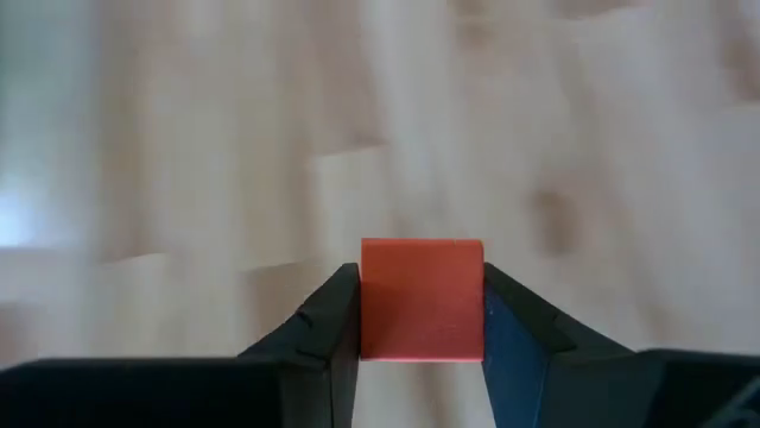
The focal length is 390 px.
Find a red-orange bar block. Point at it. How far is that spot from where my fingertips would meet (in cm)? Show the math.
Where the fingertips would meet: pixel (418, 285), depth ≈ 11.0 cm
Red-orange bar block: pixel (420, 272), depth ≈ 9.2 cm
Forward = object depth - fingertip depth = 9.2 - 11.0 = -1.8 cm
Right of the fingertips ≈ -0.1 cm
Down from the fingertips ≈ -0.6 cm
Total distance = sqrt(forward^2 + right^2 + down^2) = sqrt((-1.8)^2 + (-0.1)^2 + (-0.6)^2) = 1.9 cm
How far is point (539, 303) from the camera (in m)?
0.080
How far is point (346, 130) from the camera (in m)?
0.194
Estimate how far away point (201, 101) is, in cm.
20.5
